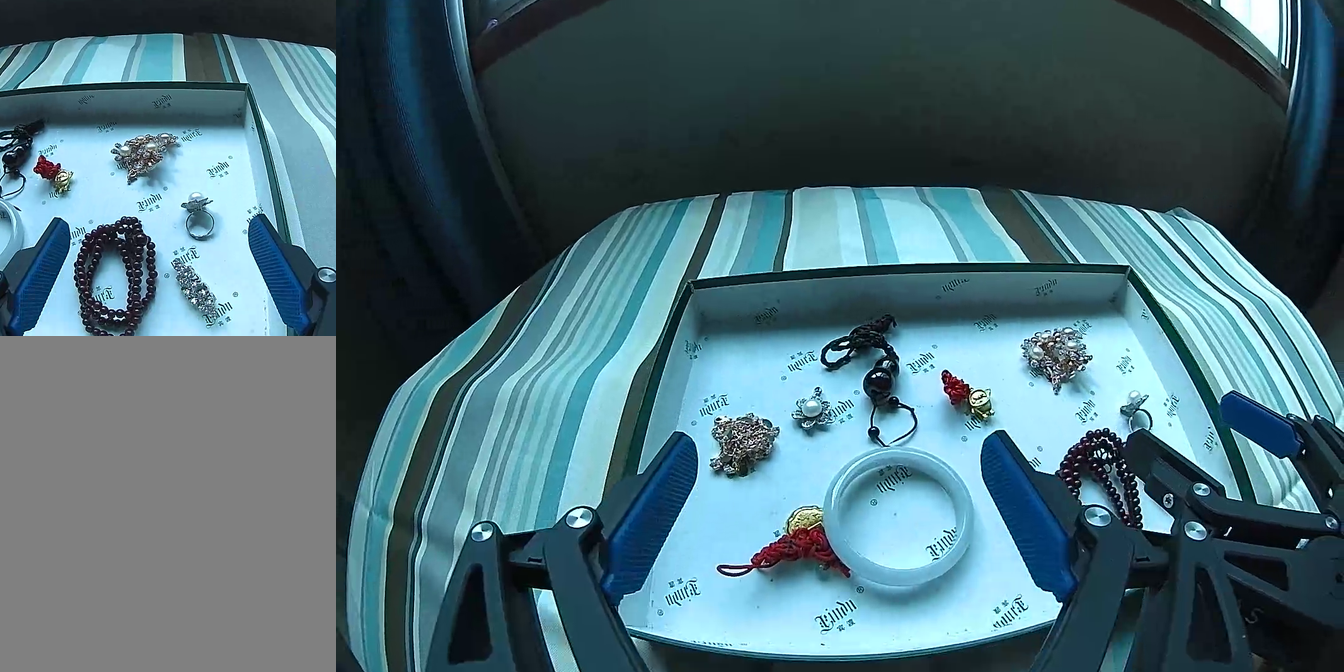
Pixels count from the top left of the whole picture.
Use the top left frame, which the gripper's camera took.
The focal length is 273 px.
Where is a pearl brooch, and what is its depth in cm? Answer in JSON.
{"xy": [145, 151], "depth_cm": 21.4}
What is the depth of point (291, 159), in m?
0.216
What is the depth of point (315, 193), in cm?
19.0
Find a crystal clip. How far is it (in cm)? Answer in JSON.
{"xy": [196, 288], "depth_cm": 14.1}
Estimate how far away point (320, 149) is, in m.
0.220
